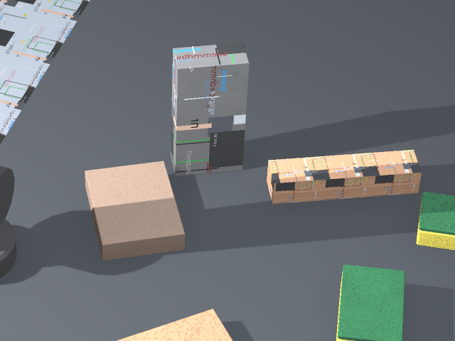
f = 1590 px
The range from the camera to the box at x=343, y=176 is 1.95 m.
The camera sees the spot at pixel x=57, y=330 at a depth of 1.80 m.
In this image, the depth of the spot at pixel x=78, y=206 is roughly 1.94 m.
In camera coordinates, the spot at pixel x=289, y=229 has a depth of 1.93 m.
